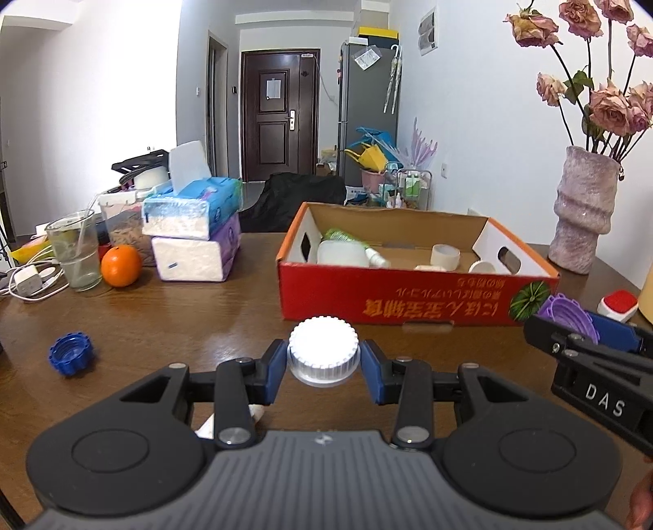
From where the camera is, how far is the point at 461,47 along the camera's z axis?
124.0cm

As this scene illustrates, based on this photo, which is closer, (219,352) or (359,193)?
(219,352)

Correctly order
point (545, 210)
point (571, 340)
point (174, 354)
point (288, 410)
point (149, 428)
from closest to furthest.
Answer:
point (149, 428) < point (571, 340) < point (288, 410) < point (174, 354) < point (545, 210)

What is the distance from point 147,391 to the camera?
3.02 inches

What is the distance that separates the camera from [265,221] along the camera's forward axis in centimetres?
161.4

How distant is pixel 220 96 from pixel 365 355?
417.5 cm

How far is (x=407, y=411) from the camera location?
7.0 cm

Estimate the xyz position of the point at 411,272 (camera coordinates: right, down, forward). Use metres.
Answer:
(0.083, 0.001, 0.286)

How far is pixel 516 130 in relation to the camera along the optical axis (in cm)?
95.3

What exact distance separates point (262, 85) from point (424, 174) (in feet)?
10.910

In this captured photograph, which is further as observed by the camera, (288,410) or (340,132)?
(340,132)

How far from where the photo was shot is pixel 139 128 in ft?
6.890

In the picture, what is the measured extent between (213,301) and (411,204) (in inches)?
71.62

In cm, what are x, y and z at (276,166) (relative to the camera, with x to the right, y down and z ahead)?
(-73.8, -161.1, 446.8)

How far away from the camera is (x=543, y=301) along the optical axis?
11.69 inches

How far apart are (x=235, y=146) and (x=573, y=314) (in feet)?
14.877

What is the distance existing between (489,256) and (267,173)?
447.9 cm

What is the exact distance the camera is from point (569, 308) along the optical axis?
15.6 centimetres

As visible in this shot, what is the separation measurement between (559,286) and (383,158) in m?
2.229

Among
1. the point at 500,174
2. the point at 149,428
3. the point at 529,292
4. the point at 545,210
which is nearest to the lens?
the point at 149,428

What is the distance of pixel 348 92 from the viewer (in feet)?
8.312

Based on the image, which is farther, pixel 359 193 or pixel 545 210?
pixel 359 193

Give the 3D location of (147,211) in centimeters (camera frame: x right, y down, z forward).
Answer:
(-23.0, -7.8, 34.3)
